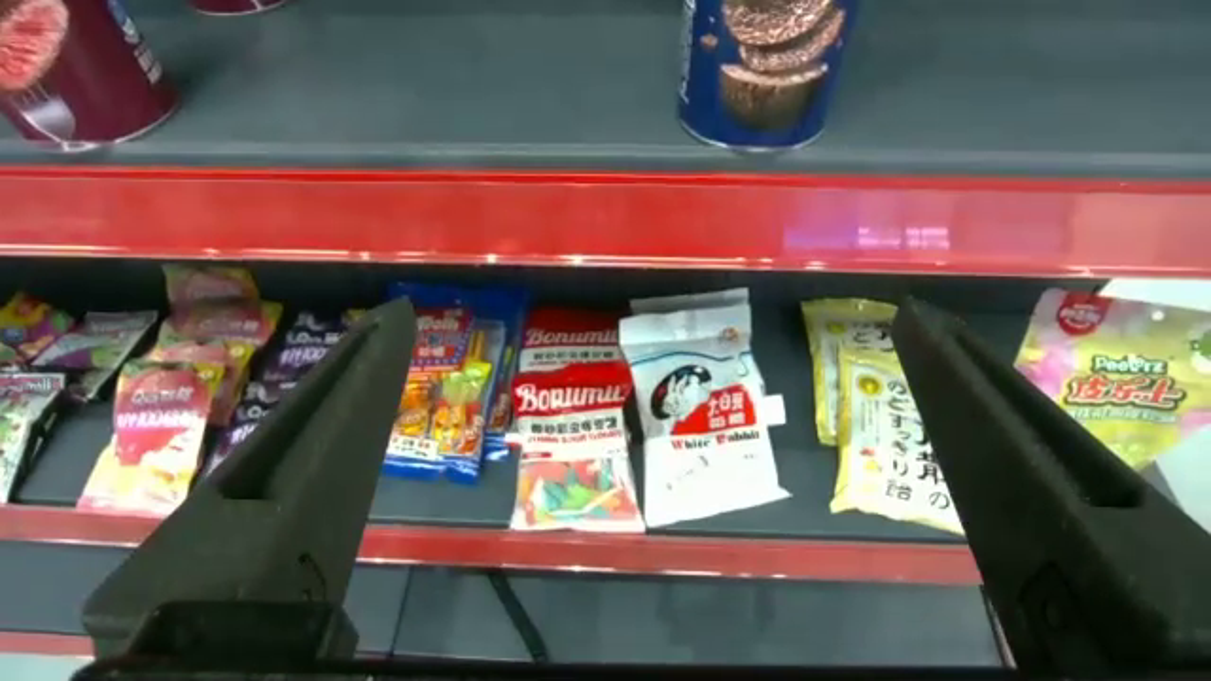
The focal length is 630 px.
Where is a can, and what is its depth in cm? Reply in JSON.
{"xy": [763, 44], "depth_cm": 23.0}
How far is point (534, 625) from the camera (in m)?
0.92
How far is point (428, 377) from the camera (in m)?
0.67
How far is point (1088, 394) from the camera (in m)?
0.54
